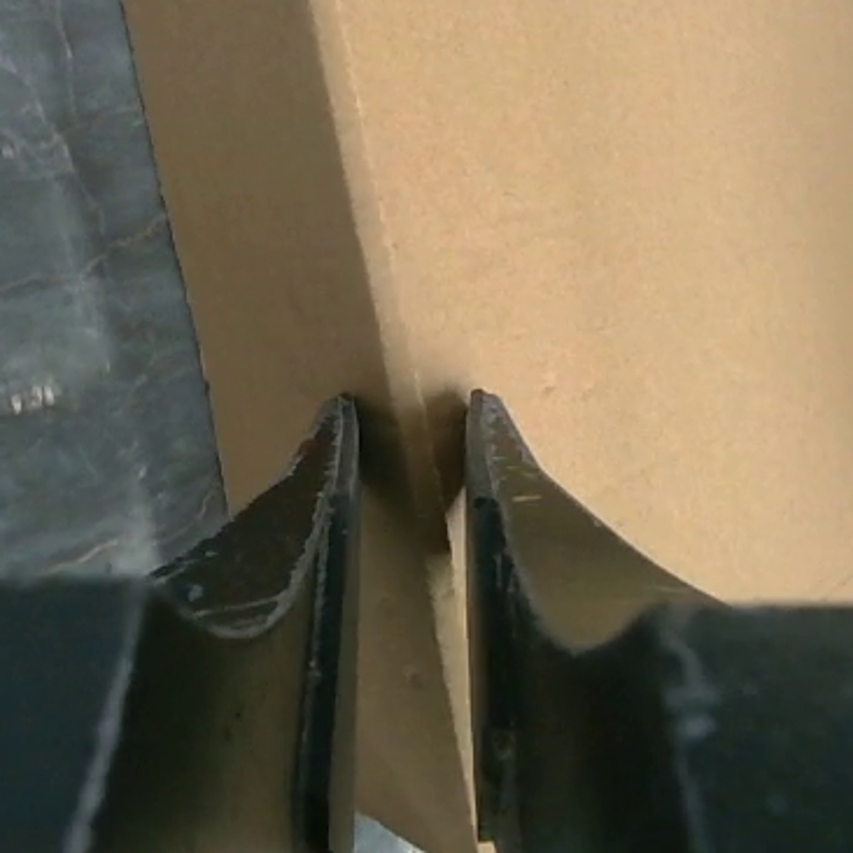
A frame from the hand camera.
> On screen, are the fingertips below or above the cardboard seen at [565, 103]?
below
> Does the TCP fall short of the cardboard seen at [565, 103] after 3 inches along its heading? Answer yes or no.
no
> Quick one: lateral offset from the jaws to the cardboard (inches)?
1.0 right
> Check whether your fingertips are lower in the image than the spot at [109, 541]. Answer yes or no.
no
